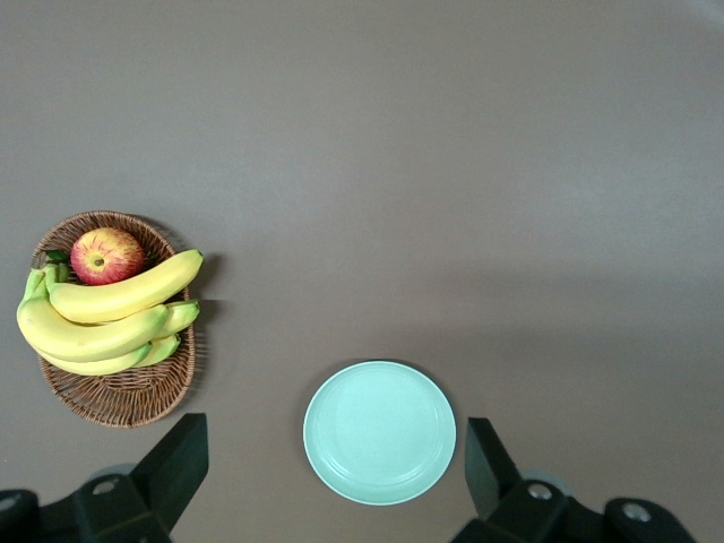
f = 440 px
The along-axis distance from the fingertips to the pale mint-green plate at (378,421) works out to 0.413 meters.
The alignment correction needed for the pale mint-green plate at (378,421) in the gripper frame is 0.027 meters to the right and 0.170 meters down.
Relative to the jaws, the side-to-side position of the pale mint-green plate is 0.027 meters to the right.
